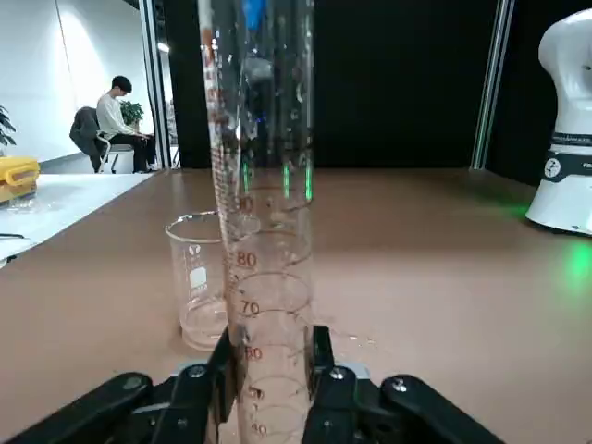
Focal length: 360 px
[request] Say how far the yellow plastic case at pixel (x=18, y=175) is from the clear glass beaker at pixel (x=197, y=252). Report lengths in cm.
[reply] ~78.6 centimetres
